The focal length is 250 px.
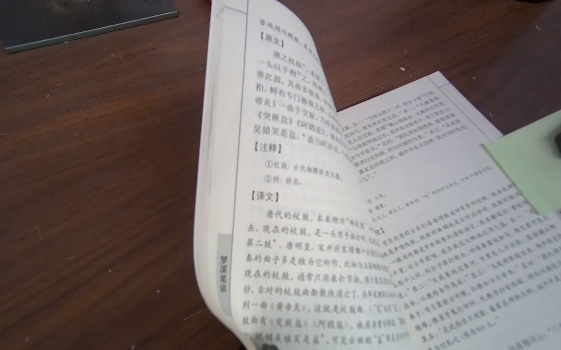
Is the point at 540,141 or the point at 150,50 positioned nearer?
the point at 150,50

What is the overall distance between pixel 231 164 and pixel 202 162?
1.2 cm

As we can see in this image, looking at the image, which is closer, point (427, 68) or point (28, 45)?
point (28, 45)

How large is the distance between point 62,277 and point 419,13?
39.4cm

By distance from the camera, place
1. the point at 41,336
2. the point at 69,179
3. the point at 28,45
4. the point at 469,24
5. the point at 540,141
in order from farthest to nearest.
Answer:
the point at 469,24 > the point at 540,141 > the point at 28,45 > the point at 69,179 > the point at 41,336

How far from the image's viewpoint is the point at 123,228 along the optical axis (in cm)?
14.6

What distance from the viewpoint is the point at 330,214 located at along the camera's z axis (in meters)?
0.118

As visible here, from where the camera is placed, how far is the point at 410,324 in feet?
0.487

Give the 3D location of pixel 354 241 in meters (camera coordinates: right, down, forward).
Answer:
(0.035, 0.031, 0.123)

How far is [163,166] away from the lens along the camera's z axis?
0.170 metres

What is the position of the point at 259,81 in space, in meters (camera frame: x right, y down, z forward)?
(-0.010, -0.040, 0.120)

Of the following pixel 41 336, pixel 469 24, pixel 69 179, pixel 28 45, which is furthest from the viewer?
pixel 469 24

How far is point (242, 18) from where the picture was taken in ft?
0.421

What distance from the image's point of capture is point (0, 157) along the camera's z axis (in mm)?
152

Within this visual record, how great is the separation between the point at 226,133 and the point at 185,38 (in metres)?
0.167

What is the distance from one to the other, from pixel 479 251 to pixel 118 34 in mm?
323

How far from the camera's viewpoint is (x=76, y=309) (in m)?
0.123

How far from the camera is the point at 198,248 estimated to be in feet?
0.308

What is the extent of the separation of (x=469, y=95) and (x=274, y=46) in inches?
8.64

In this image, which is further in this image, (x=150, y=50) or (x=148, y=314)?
(x=150, y=50)

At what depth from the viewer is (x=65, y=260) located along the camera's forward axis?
132 mm

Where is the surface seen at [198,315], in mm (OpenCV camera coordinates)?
(-47, 75, 133)

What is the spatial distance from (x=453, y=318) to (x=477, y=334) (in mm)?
15
